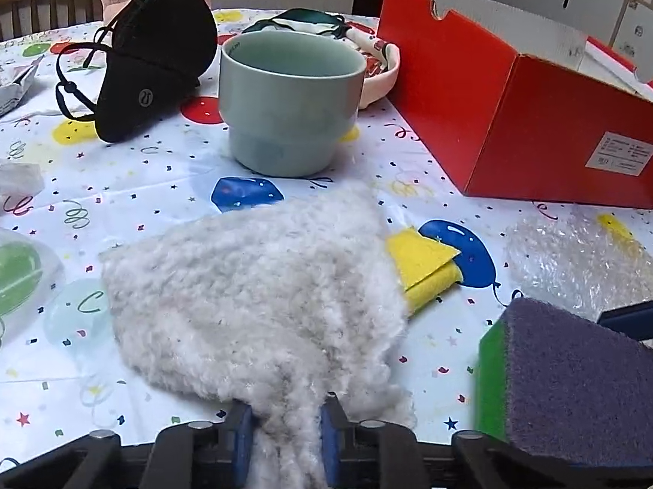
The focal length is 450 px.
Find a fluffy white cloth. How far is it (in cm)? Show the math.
Pixel: (266, 292)
Edges: (177, 394), (403, 338)
Span in the image = √((403 - 177)² + (394 - 338)²) = 233 px
True span ≈ 9.1 cm
Depth = focal length × true span / span in the image = 450 × 9.1 / 233 = 17.6 cm
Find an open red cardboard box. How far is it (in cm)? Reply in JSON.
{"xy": [529, 96], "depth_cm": 22.3}
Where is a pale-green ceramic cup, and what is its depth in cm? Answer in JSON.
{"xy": [290, 101], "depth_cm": 22.5}
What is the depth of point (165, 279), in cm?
19.4
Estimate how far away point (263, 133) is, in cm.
24.5
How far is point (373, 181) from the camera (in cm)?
28.6
